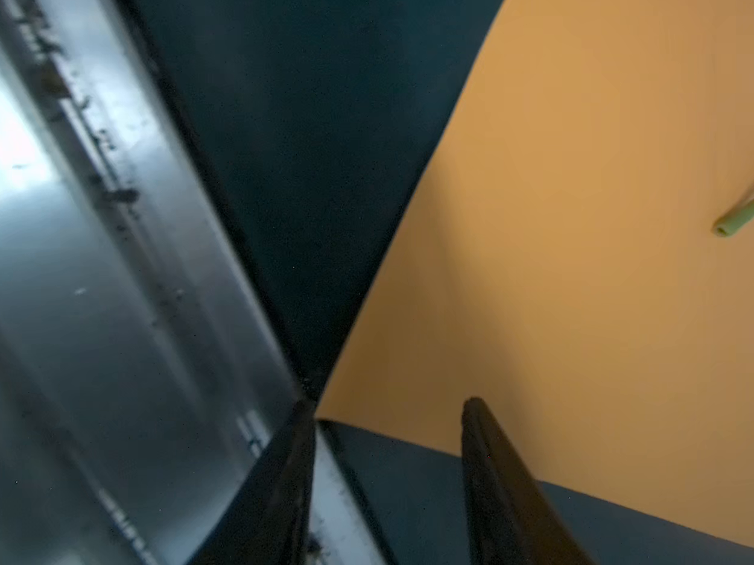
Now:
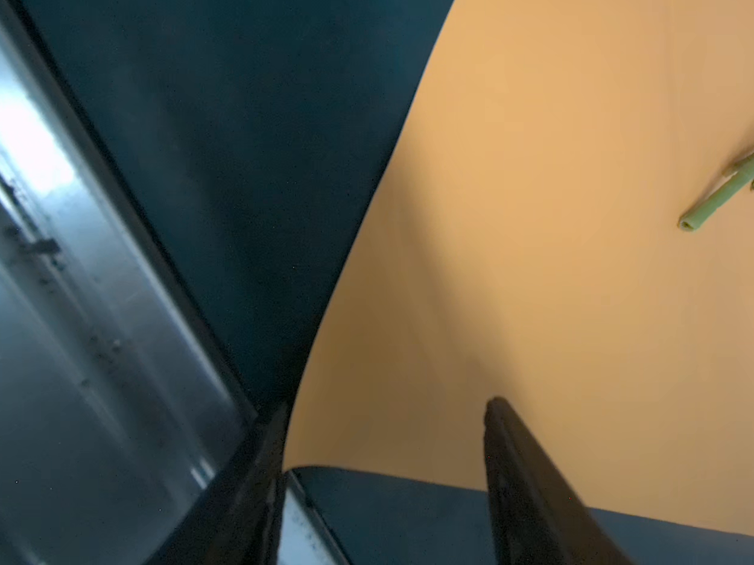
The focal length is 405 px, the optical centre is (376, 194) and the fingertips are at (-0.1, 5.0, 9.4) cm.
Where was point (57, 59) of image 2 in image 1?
[147, 22]
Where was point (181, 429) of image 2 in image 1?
[234, 377]
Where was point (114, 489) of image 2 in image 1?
[172, 426]
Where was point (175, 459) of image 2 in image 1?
[226, 409]
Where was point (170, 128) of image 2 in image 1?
[244, 93]
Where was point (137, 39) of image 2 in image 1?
[220, 8]
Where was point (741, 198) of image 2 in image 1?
out of view
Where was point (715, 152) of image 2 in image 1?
out of view
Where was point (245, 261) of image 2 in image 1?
[302, 226]
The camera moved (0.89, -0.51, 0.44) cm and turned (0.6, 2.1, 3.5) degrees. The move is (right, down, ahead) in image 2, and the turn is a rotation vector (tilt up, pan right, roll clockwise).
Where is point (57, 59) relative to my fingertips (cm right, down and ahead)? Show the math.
Match in image 1: (147, 22)
Lens distortion: small
Without the rotation = (147, 22) rotated by (-0.6, -2.1, -3.5) degrees = (118, 38)
Shift in x = 118 - 57 = 61 px
Pixels from centre = 118 - 376 = -258 px
Depth = (focal length * move right - pixels from centre * move ahead) / shift = (405 * 0.89 - (-258) * 0.44) / 61 = (360.45 - (-113.52)) / 61 = 473.97 / 61 = 7.8 cm
Right of the camera ≈ -6.2 cm
Down from the camera ≈ -2.4 cm
From the fingertips = (right, down, depth) - fingertips = (-6.2, -2.4, 7.8) - (-0.1, 5.0, 9.4) = (-6.1, -7.4, -1.6) cm
If I closed now, would that point be between the fingertips? no
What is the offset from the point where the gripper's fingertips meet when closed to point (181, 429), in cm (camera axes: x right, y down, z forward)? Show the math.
Match in image 1: (234, 377)
Lens distortion: small
Without the rotation = (234, 377) rotated by (-0.6, -2.1, -3.5) degrees = (228, 394)
Shift in x = 228 - 181 = 47 px
Pixels from centre = 228 - 376 = -148 px
Depth = (focal length * move right - pixels from centre * move ahead) / shift = (405 * 0.89 - (-148) * 0.44) / 47 = (360.45 - (-65.12)) / 47 = 425.57 / 47 = 9.1 cm
Right of the camera ≈ -4.4 cm
Down from the camera ≈ 4.9 cm
From the fingertips = (right, down, depth) - fingertips = (-4.4, 4.9, 9.1) - (-0.1, 5.0, 9.4) = (-4.3, -0.1, -0.3) cm
If I closed now, would that point be between the fingertips? maybe
